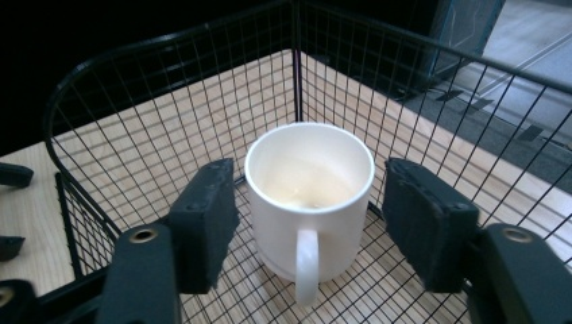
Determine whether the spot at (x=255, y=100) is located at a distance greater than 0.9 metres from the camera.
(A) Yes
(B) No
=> (B) No
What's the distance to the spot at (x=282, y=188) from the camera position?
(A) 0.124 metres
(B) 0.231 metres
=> (B) 0.231 metres
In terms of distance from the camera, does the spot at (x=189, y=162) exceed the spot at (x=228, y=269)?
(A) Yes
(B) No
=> (A) Yes
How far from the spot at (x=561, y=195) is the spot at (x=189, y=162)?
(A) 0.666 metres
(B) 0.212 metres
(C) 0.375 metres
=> (C) 0.375 metres
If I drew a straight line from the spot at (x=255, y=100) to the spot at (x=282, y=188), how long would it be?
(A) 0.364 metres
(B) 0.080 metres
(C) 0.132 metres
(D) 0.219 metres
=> (D) 0.219 metres
